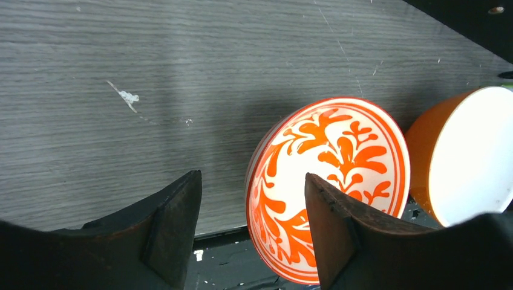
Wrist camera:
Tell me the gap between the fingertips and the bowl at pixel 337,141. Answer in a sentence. The distance separating the bowl at pixel 337,141 from the fingertips is 3.0 inches.
